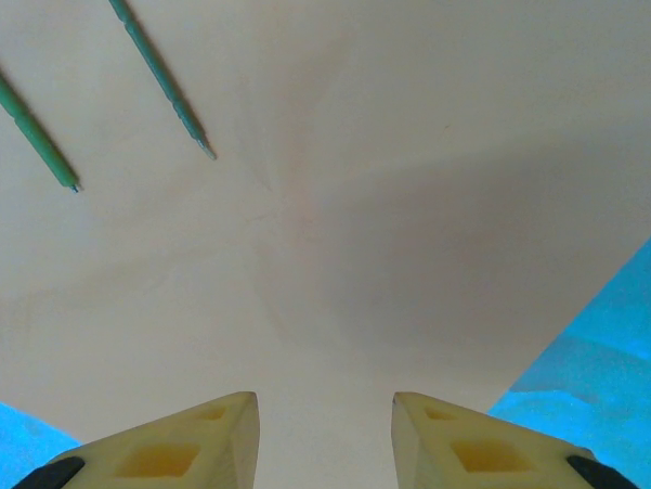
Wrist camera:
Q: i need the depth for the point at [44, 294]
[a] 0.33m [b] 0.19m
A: b
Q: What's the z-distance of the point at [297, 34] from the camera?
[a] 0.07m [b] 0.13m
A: b
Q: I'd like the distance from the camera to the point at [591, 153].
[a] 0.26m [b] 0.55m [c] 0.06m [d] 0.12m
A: d
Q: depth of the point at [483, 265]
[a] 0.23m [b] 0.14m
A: b
